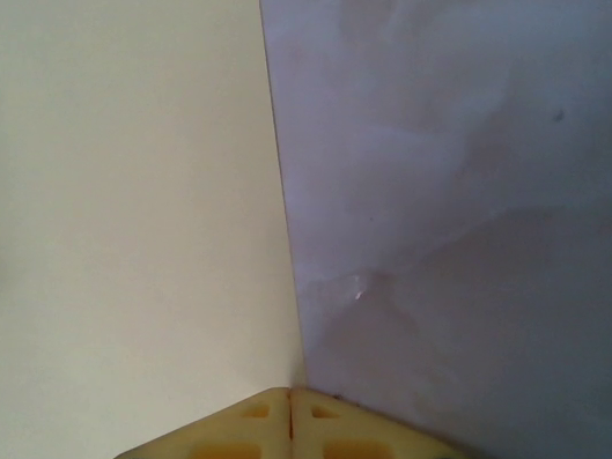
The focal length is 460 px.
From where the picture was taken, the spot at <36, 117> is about 123 mm away.
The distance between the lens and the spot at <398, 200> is 64 mm.
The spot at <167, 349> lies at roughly 118 mm from the camera.
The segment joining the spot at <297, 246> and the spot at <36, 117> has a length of 92 mm.
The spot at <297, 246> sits 79 mm from the camera.
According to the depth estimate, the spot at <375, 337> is 74 mm from the camera.
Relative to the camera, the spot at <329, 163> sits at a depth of 70 mm.
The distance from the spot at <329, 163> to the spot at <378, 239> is 14 mm.
